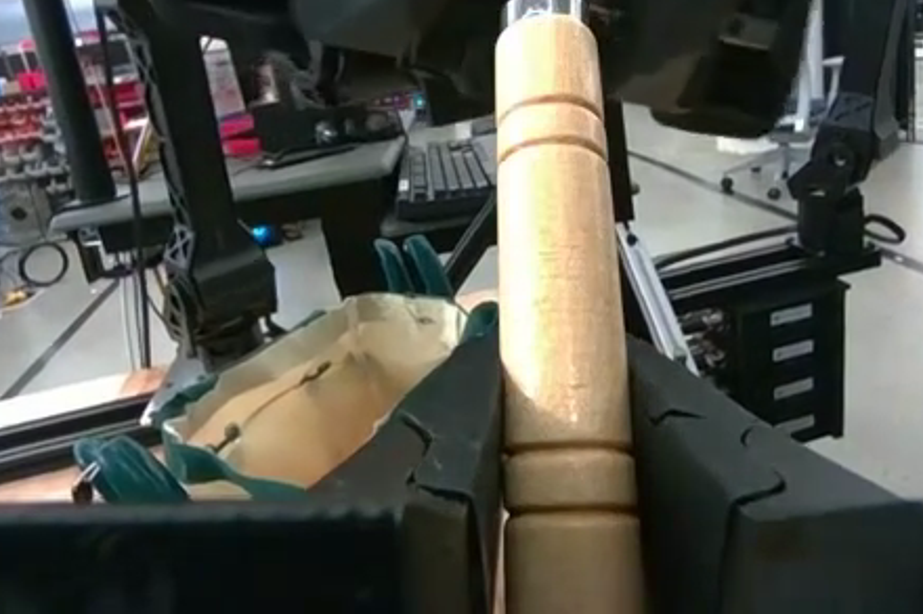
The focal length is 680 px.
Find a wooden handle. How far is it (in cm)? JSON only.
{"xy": [575, 554], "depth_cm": 7.8}
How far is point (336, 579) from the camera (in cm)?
3.6
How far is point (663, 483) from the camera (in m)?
0.075
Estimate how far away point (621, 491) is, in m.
0.082
